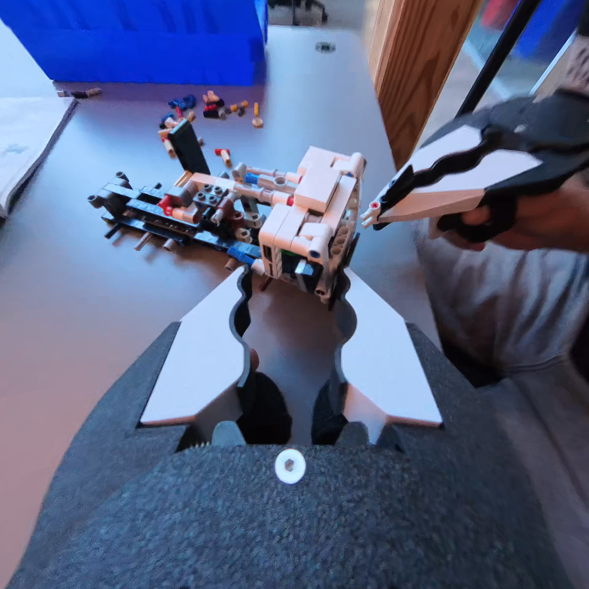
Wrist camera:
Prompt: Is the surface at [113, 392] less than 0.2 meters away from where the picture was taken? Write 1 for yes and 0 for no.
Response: 1

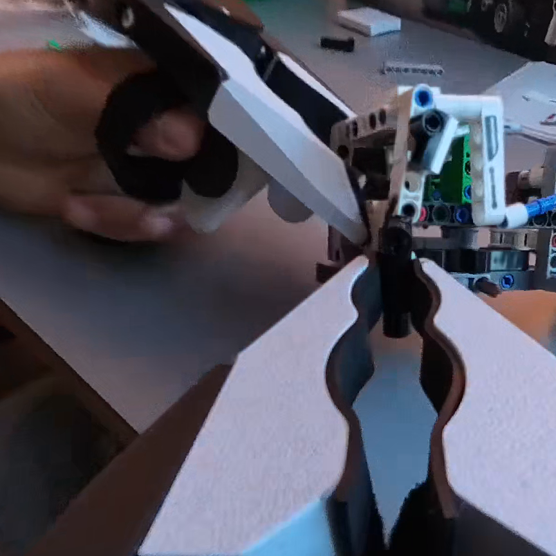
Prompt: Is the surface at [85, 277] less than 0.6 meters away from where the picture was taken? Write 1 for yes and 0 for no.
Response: 1

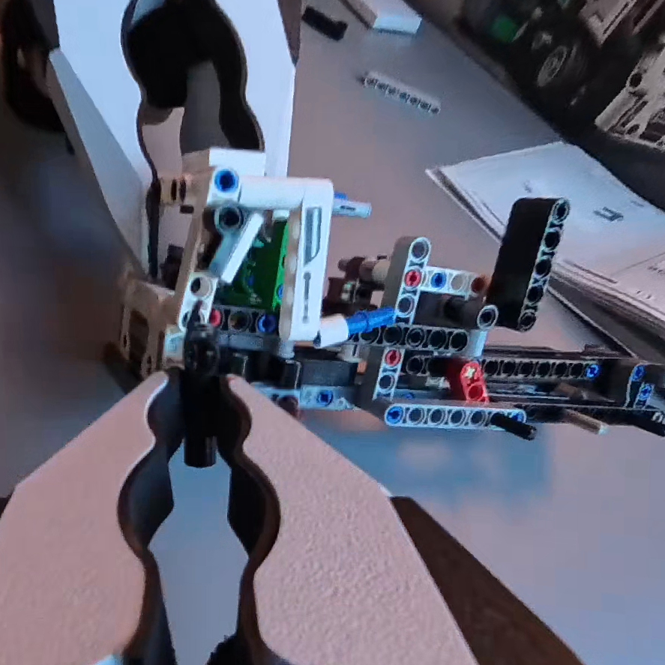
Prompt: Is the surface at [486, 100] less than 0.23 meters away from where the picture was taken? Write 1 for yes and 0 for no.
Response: 0

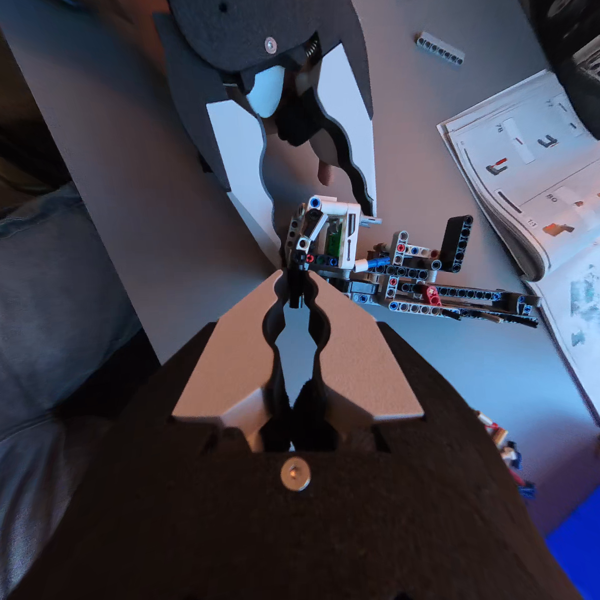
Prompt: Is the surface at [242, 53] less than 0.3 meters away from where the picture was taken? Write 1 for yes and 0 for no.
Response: 1

